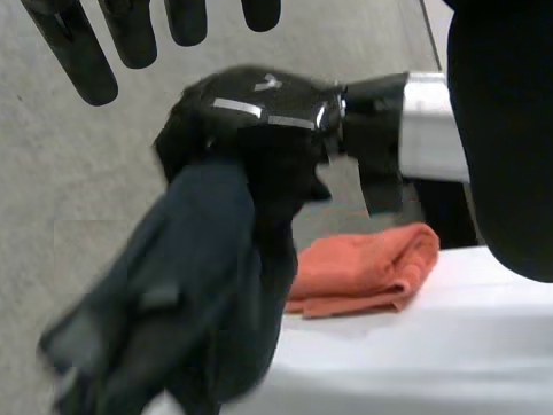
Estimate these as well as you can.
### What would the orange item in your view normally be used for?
Wiping or drying things

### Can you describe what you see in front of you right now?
I see a folded orange cloth lying on a white surface, with a mottled grey floor beyond it. A black and white robotic arm-like part and a blurry dark shape cross the middle of the view. Black fingers show at the top left, and a large dark shape is at the right edge.

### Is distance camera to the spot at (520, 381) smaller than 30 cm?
nope

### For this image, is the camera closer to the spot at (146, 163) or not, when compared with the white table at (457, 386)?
nope

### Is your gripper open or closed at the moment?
My gripper looks open, with its fingers extended.

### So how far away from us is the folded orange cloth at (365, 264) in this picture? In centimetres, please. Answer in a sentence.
The range from the camera to the folded orange cloth at (365, 264) is 60.4 cm.

